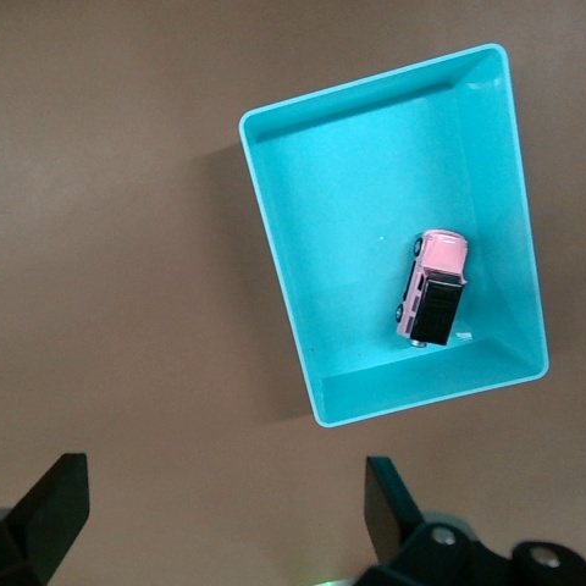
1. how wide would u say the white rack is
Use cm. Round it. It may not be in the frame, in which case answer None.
None
2. Find the jeep. Give the pixel, then the depth in cm. It may not be in the frame, in which case answer None.
(430,289), 49 cm
